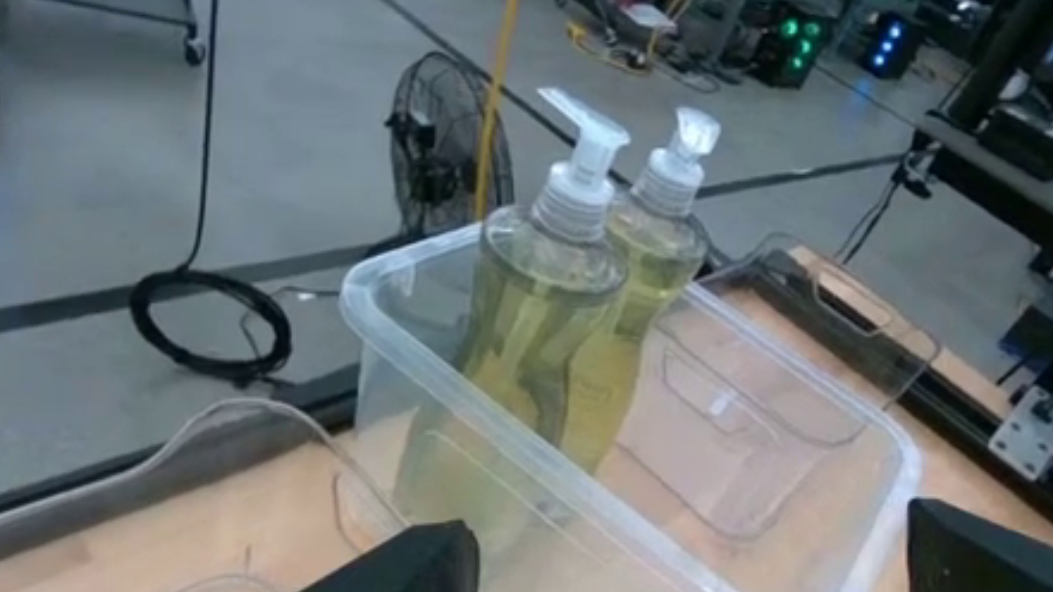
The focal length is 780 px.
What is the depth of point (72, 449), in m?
1.37
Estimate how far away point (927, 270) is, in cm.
340.4
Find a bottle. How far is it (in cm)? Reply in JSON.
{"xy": [657, 239], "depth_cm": 35.8}
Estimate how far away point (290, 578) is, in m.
0.38
